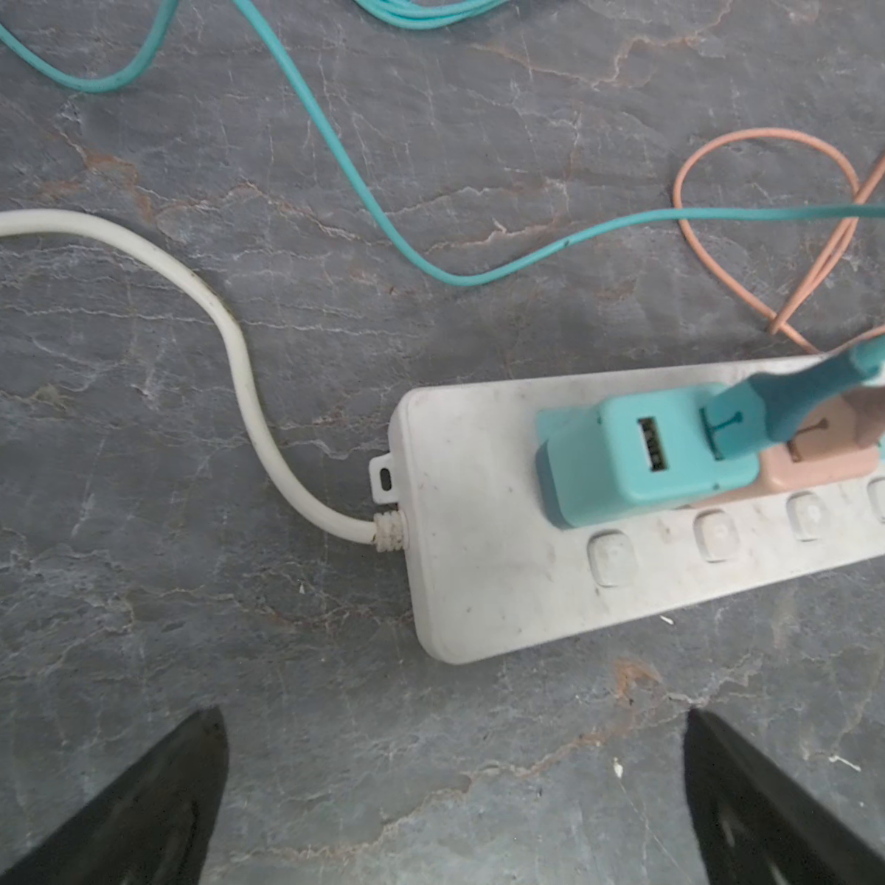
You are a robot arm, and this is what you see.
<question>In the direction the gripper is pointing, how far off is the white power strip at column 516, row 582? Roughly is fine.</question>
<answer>5cm</answer>
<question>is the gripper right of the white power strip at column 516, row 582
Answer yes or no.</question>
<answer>No</answer>
